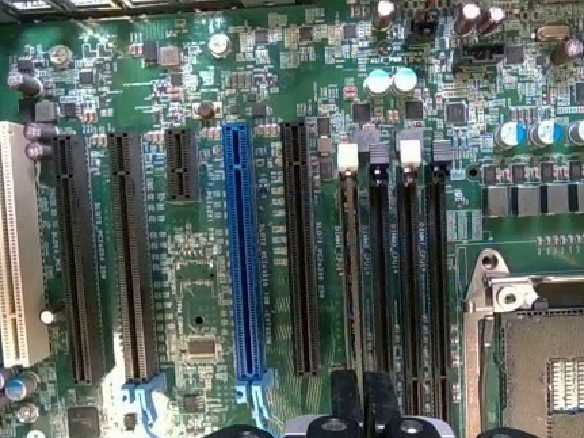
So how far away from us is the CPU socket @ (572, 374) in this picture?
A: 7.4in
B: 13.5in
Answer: A
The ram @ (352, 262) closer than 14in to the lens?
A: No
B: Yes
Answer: B
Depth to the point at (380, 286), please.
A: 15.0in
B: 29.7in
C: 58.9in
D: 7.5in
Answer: D
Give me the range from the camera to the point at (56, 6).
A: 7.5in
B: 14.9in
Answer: A
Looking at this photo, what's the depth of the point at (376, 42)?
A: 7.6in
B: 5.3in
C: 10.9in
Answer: A
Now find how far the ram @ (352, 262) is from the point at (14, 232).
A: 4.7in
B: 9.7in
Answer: A
